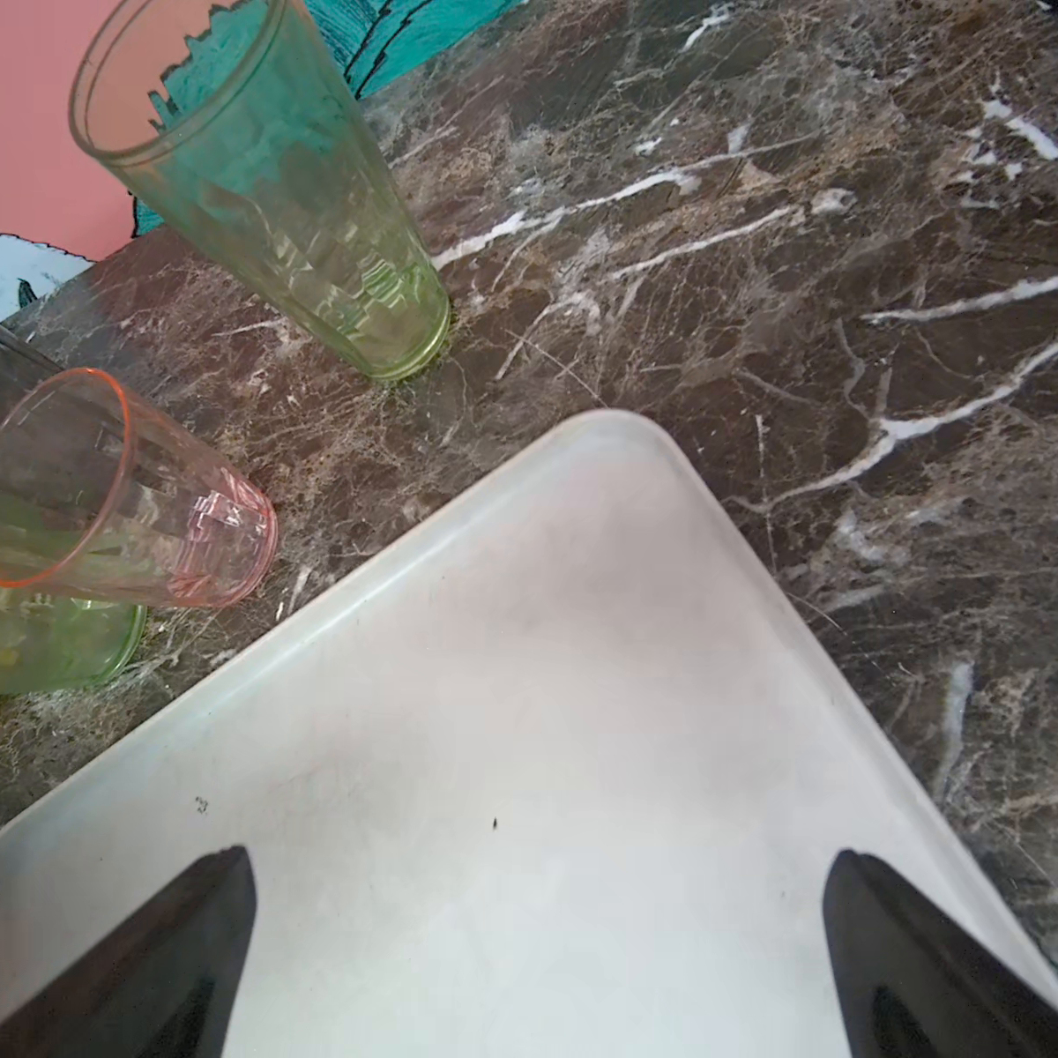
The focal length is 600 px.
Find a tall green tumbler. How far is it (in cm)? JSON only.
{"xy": [215, 112], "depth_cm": 17.4}
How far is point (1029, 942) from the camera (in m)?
0.170
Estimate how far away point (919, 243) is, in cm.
23.6
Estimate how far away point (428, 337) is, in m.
0.289
